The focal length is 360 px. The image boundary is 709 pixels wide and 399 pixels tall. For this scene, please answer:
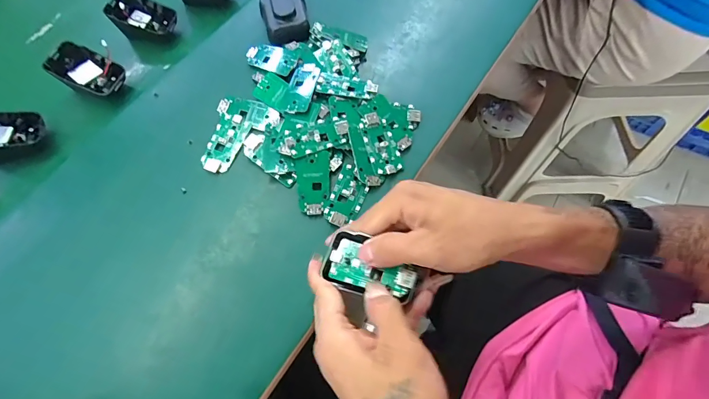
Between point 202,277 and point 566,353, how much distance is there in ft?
1.20

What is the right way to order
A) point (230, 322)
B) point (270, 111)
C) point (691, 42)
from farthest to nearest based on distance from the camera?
point (691, 42), point (270, 111), point (230, 322)

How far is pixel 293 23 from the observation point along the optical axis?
41.4 centimetres

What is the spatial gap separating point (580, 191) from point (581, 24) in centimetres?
51.7

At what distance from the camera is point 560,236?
255 millimetres

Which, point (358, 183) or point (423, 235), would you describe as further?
point (358, 183)

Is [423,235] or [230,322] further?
[230,322]

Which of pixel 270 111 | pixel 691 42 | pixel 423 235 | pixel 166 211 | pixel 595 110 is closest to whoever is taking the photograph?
pixel 423 235

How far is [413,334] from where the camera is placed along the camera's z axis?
0.723ft

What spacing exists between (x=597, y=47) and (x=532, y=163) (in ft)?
1.07

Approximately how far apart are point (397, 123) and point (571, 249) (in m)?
0.20

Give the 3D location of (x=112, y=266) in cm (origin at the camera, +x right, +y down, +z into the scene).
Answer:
(-21.7, 6.0, 32.6)

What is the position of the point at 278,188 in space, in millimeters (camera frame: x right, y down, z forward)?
(-74, -10, 351)

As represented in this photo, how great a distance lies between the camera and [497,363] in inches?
15.73

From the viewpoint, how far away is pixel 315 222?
33.7 centimetres

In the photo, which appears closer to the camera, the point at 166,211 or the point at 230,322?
the point at 230,322

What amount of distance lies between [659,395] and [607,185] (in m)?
0.85

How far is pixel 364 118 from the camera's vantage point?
0.37 meters

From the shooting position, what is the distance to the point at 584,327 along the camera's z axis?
38.0 centimetres

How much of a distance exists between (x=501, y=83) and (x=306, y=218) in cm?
74.6

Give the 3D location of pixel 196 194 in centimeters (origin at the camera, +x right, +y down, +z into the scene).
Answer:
(-15.2, -0.5, 35.0)

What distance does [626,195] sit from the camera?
43.52 inches

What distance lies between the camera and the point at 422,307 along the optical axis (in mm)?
262
